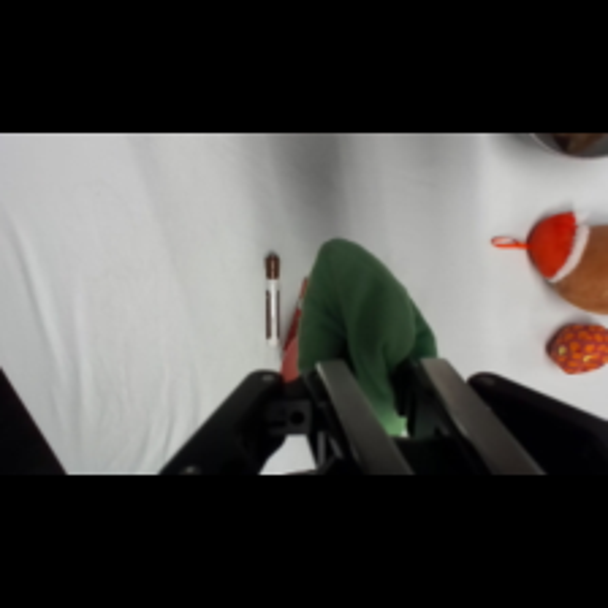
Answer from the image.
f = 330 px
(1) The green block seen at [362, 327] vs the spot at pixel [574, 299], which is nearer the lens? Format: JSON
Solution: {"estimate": "green block seen at [362, 327]"}
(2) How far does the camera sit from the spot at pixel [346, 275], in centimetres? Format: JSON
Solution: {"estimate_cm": 13.8}
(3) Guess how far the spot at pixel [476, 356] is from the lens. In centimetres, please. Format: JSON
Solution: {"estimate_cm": 46.3}
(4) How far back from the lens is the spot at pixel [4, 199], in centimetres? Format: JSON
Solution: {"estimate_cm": 39.4}
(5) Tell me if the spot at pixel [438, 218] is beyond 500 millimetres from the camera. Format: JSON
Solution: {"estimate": false}
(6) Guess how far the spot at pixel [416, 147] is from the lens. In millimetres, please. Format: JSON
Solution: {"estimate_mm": 371}
